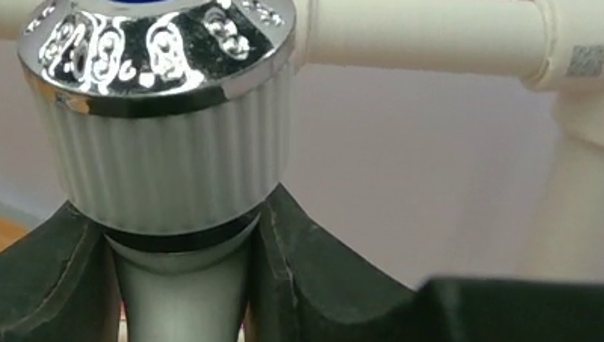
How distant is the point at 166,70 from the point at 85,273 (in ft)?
0.10

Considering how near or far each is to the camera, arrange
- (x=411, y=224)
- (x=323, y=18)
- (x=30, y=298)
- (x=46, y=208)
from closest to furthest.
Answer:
1. (x=30, y=298)
2. (x=323, y=18)
3. (x=411, y=224)
4. (x=46, y=208)

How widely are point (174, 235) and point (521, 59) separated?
0.14 m

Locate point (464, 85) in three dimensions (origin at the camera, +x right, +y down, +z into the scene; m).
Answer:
(0.111, -0.061, 0.478)

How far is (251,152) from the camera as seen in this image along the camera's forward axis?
0.10 metres

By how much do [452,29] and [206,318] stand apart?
127 millimetres

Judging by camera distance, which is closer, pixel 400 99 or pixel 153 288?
pixel 153 288

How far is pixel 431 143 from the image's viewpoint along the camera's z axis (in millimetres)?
507

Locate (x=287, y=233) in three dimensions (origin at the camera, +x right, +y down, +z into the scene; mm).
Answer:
(-3, 10, 104)

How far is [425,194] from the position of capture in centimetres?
52.9

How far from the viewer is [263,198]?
0.11m

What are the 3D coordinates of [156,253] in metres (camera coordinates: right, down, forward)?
(-0.024, 0.013, 0.105)

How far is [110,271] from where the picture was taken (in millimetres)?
106

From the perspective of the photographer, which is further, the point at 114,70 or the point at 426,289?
the point at 114,70

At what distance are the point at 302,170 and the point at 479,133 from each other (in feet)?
0.47

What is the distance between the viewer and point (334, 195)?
557mm

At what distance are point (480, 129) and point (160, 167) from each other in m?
0.43

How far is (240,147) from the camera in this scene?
0.311 feet

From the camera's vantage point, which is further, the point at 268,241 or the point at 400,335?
the point at 268,241

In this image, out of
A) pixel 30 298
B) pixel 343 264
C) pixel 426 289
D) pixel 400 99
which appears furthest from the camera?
pixel 400 99

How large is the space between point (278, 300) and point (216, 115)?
0.03 meters

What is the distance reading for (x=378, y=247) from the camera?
22.33 inches

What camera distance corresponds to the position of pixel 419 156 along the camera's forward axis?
0.52 meters
